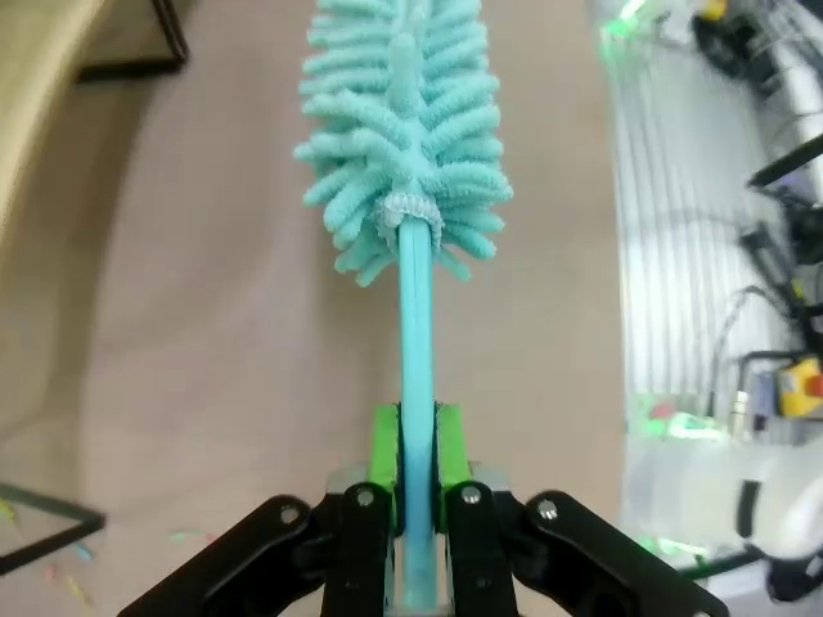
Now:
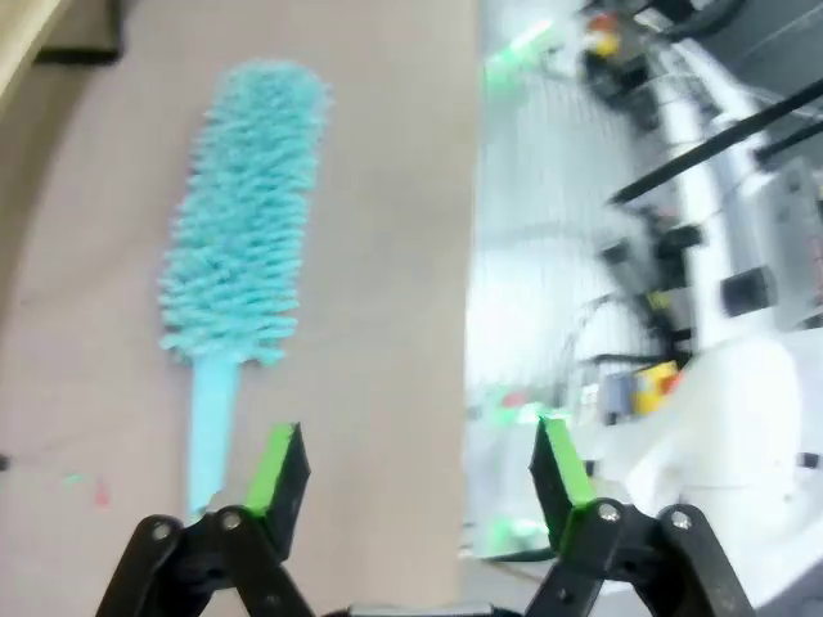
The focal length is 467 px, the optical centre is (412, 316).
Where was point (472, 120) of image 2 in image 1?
[605, 98]
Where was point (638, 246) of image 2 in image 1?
[774, 229]
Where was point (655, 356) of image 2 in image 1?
[798, 352]
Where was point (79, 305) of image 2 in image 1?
[173, 345]
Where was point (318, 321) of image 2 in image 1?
[458, 348]
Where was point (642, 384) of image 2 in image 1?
[788, 384]
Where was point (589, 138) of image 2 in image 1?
[714, 110]
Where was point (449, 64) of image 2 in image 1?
[570, 37]
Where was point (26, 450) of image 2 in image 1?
[126, 505]
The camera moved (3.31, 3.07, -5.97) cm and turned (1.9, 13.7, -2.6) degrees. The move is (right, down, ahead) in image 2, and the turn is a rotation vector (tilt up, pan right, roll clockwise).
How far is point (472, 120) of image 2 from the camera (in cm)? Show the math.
In image 1: (605, 98)
Lens distortion: too large to triangulate
Depth ≈ 53.2 cm
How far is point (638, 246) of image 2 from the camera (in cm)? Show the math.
In image 1: (774, 229)
Lens distortion: too large to triangulate
Depth ≈ 82.7 cm
